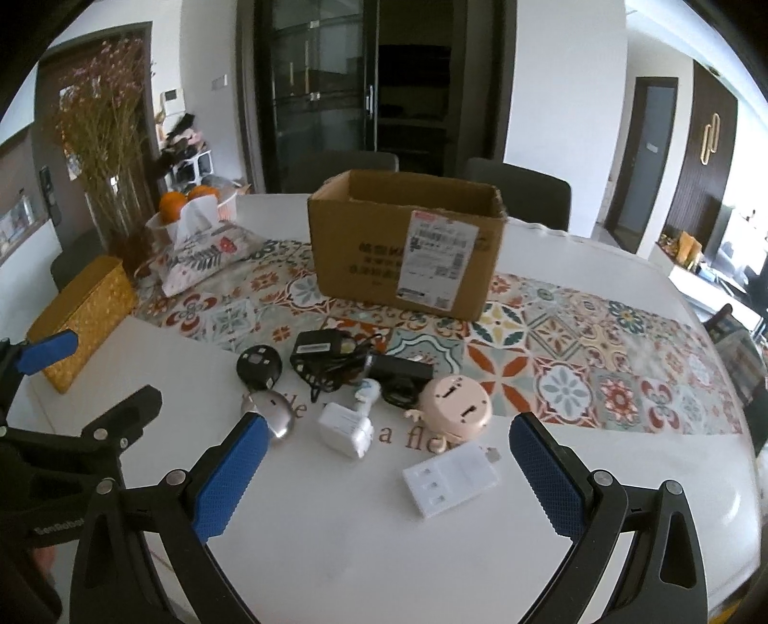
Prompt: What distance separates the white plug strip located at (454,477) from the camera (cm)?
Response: Roughly 22.9 centimetres.

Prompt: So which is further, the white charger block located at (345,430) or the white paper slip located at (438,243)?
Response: It's the white paper slip.

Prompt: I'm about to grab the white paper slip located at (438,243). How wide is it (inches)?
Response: It's about 2.9 inches across.

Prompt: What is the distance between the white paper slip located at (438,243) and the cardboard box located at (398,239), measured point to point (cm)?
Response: It's about 4.6 centimetres.

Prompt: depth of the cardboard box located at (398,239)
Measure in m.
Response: Its depth is about 0.328 metres.

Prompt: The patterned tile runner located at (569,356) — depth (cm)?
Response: It's 35.2 centimetres away.

